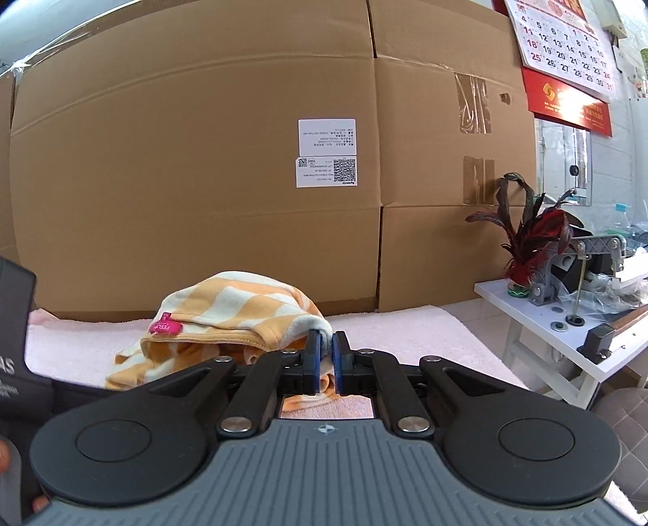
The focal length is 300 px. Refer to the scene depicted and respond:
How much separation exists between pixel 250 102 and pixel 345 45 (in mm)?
148

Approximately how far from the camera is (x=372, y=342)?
34.7 centimetres

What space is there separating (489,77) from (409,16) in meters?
0.163

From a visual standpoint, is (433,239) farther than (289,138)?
Yes

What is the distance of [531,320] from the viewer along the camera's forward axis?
0.332 metres

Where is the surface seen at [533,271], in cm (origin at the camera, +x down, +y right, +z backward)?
(1.1, 30.7, -37.8)

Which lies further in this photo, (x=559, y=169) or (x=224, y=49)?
(x=559, y=169)

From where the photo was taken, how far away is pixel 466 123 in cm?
38.3

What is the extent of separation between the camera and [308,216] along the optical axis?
1.262 feet

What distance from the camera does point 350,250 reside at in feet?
1.342

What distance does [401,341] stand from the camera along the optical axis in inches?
13.49

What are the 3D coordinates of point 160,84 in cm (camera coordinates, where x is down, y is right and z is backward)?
(-23.9, -22.3, -30.4)

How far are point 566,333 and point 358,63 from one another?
17.17 inches

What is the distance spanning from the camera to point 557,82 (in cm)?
39.9

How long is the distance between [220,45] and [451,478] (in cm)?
44.5

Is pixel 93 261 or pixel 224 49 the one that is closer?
pixel 224 49

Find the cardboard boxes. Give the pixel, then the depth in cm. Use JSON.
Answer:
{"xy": [202, 161], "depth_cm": 34.5}

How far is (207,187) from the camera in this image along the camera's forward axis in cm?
35.7
